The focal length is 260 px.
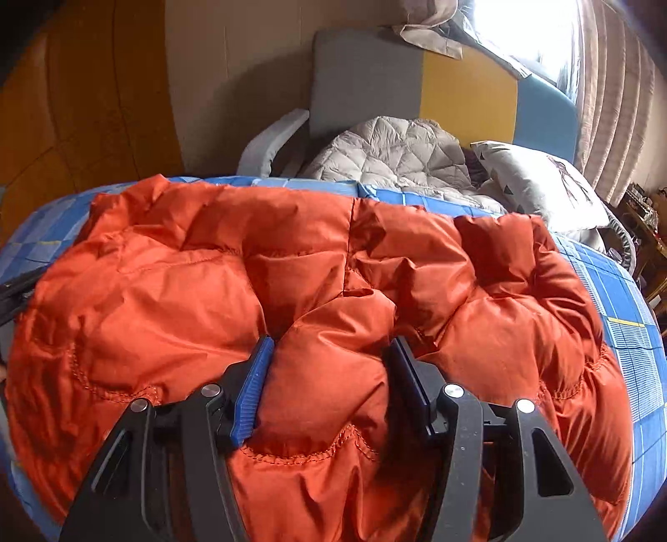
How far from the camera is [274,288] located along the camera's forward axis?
0.427ft

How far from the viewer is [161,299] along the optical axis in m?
0.102

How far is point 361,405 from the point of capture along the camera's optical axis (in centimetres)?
8.6

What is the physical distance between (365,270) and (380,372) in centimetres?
6.2

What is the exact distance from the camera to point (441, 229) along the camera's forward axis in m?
0.154

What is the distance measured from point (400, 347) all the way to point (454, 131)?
889mm

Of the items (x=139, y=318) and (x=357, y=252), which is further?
(x=357, y=252)

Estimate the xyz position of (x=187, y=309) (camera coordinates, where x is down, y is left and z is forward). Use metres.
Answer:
(0.013, 0.068, 0.105)

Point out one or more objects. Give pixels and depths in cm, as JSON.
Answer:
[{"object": "grey quilted jacket", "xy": [396, 154], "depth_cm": 61.5}, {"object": "patterned pillow", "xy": [542, 179], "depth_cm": 45.3}]

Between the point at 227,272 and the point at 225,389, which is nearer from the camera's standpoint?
the point at 225,389

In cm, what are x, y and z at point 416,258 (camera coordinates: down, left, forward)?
(-1.3, -4.9, 14.6)

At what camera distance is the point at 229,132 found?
1.118 meters

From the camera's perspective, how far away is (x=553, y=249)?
0.454 feet

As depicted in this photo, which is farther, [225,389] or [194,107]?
[194,107]

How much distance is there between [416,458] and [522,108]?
1083 millimetres

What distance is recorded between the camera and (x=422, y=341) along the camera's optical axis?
11.9 cm

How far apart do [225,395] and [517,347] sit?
0.123 metres

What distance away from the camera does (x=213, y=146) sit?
1189 mm
